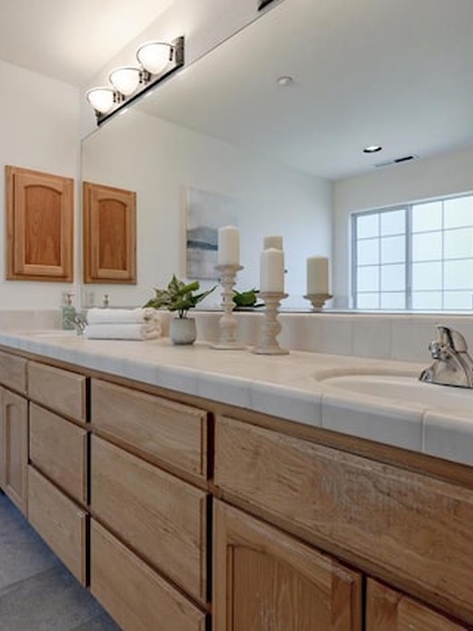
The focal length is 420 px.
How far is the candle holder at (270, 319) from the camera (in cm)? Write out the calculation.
Edge pixels: (269, 292), (270, 355)
Physical size: about 17.8 cm
Apparent size = sqrt((270 - 269)^2 + (355 - 292)^2) = 63 px
Depth = focal length * physical size / apparent size = 420 * 17.8 / 63 = 118.7 cm
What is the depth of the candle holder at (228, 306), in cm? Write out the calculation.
Edge pixels: (227, 264), (226, 349)
Physical size: about 27.3 cm
Apparent size = sqrt((227 - 226)^2 + (349 - 264)^2) = 85 px
Depth = focal length * physical size / apparent size = 420 * 27.3 / 85 = 134.9 cm
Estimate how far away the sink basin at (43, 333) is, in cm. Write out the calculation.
Edge pixels: (15, 332), (76, 333)
Physical size: about 30.7 cm
Apparent size = sqrt((76 - 15)^2 + (333 - 332)^2) = 61 px
Depth = focal length * physical size / apparent size = 420 * 30.7 / 61 = 211.4 cm
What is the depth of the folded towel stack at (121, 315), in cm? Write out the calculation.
Edge pixels: (85, 316), (156, 316)
Physical size: about 27.4 cm
Apparent size = 156 - 85 = 71 px
Depth = focal length * physical size / apparent size = 420 * 27.4 / 71 = 162.1 cm
